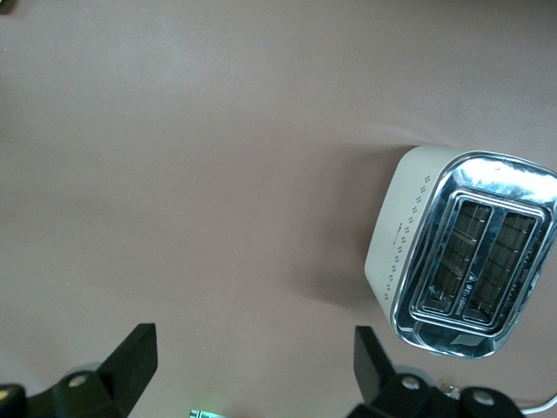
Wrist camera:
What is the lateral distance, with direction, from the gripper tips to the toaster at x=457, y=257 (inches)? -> 8.9 in right, more or less.
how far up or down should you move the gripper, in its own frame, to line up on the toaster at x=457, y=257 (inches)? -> It's 1.0 in down.
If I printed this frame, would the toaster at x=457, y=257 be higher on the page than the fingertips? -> Yep.
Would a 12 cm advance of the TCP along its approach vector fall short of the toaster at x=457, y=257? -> Yep.
